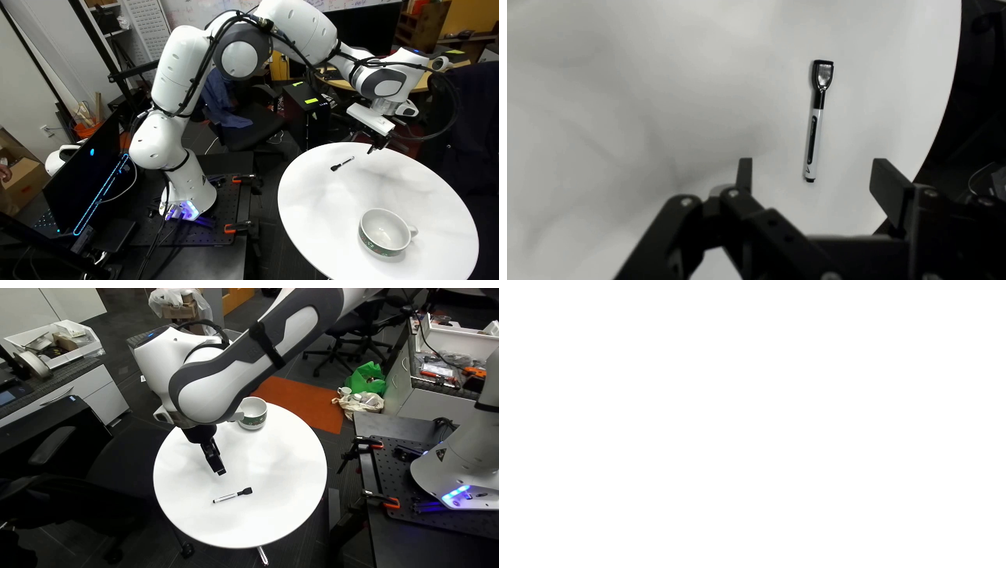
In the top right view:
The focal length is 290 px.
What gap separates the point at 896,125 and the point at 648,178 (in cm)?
26.7

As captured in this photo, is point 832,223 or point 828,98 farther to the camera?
point 832,223

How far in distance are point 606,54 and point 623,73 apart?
0.020 meters

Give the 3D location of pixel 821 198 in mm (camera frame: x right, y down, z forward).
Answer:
(68, 64, 317)

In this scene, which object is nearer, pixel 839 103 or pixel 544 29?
pixel 544 29

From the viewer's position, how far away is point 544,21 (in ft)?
0.771

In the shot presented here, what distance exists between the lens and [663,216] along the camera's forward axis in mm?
104

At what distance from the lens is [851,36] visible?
284mm

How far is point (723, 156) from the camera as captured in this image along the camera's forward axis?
286 millimetres

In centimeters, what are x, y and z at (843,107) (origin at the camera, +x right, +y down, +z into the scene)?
(8.8, -3.6, 30.0)

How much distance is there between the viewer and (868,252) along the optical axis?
8.9cm

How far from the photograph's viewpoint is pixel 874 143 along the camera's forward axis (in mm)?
315

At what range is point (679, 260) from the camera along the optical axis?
91 mm

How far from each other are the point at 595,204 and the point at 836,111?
256 mm

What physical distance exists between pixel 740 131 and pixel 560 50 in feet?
0.554

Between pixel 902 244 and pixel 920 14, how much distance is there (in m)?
0.282

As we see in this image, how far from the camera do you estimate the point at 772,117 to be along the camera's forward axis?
0.941 feet

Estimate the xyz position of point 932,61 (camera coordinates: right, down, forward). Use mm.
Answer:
(184, -85, 306)

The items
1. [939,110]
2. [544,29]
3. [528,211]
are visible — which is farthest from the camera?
[939,110]

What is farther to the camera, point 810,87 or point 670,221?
point 810,87

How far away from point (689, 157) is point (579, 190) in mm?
105

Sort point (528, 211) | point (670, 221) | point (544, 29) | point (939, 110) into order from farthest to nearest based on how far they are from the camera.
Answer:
point (939, 110) → point (528, 211) → point (544, 29) → point (670, 221)

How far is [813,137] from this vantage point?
0.298 meters
